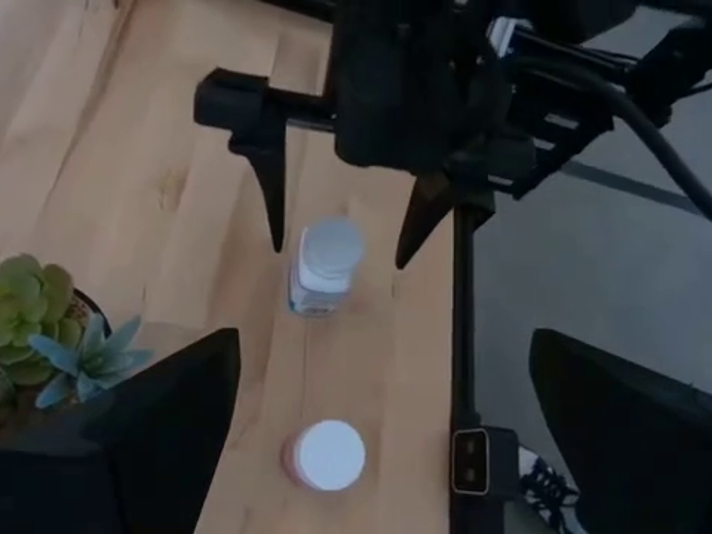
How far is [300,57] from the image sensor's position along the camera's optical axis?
1.614 feet

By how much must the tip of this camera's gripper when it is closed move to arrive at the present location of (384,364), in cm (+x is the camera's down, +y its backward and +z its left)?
(5.8, -27.8, -1.5)

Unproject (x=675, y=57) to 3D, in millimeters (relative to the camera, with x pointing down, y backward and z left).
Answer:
(-242, -555, -368)

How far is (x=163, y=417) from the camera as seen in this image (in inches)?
2.74

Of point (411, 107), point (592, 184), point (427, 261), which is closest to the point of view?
point (411, 107)

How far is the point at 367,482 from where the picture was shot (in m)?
0.347

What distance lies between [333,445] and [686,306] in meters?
1.788

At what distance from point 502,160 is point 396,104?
89 millimetres

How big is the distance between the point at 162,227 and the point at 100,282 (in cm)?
6.2

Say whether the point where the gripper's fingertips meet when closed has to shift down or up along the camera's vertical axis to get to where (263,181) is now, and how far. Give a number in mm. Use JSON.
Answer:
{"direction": "up", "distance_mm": 67}

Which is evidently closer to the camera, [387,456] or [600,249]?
[387,456]

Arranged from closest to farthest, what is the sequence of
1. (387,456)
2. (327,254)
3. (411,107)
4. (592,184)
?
1. (411,107)
2. (327,254)
3. (387,456)
4. (592,184)

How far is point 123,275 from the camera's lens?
13.87 inches

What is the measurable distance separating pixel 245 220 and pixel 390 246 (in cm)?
12.9

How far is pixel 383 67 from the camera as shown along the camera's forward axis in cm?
20.1

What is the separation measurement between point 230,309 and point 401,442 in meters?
0.166

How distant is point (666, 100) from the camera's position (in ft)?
1.942

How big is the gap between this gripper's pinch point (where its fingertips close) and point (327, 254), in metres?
0.209

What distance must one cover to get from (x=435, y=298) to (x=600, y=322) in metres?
1.300

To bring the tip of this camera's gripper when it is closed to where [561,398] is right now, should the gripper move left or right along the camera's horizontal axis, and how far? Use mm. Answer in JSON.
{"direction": "right", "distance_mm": 32}

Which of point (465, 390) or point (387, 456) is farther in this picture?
point (465, 390)

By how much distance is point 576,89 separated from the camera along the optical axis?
1.881ft

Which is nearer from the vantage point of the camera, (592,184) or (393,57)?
(393,57)

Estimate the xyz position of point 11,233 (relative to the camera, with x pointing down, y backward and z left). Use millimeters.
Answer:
(-24, -341, 250)

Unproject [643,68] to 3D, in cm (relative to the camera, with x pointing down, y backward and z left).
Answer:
(-24.5, -59.5, -35.4)

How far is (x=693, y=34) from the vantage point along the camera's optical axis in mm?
531

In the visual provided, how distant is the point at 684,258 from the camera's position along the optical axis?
1739 mm
